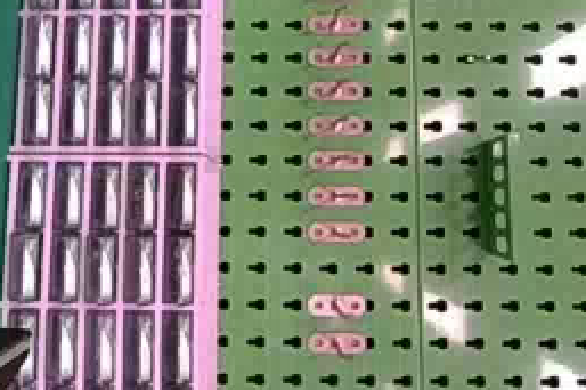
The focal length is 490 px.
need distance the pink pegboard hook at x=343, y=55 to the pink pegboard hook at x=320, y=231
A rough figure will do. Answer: 10 inches
